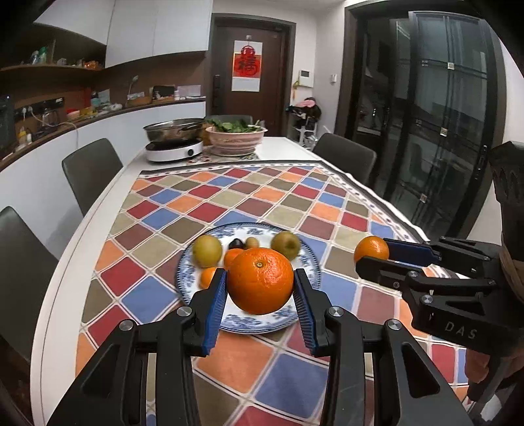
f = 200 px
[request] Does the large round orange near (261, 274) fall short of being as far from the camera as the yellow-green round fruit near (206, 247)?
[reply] yes
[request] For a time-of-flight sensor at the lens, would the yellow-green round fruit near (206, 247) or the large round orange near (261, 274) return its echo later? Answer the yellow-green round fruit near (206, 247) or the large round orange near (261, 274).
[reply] the yellow-green round fruit
